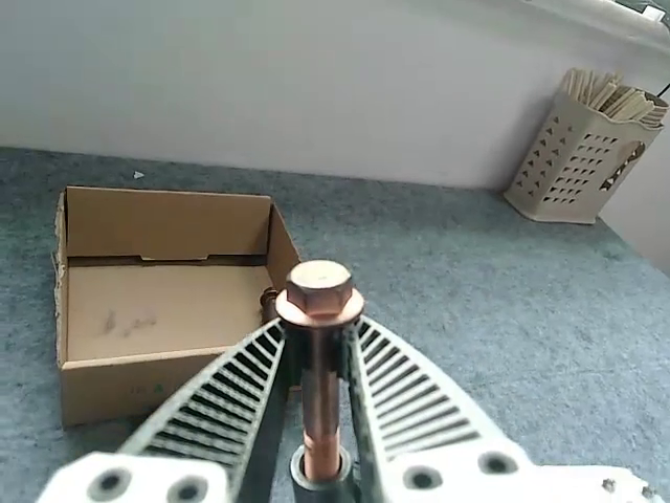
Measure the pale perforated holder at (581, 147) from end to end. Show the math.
True span ≈ 14.9 cm
Opposite edges: (550, 220), (607, 117)
Apparent span = √((607 − 550)² + (220 − 117)²) = 118 px
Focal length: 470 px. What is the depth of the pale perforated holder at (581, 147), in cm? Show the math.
Depth = focal length × true span / apparent span = 470 × 14.9 / 118 = 59.3 cm
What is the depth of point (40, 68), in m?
0.40
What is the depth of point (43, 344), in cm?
28.7
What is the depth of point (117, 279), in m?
0.34
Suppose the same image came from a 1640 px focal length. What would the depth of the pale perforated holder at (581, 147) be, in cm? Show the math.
Depth = focal length × true span / apparent span = 1640 × 14.9 / 118 = 207.1 cm
